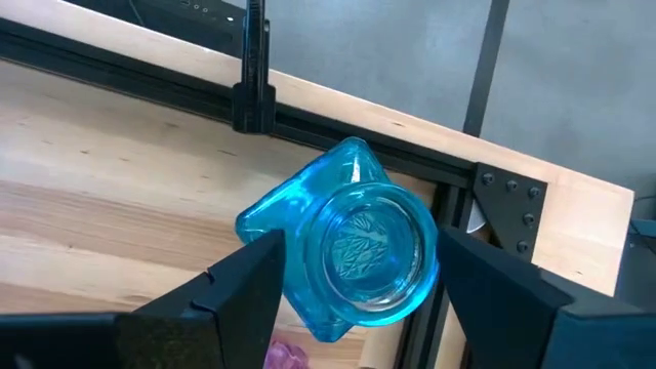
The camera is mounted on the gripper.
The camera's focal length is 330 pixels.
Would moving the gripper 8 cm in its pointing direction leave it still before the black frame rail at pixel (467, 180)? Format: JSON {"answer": true}
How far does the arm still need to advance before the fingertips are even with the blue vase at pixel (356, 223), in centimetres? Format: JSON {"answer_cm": 1}
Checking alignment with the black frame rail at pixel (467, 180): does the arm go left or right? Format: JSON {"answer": "right"}
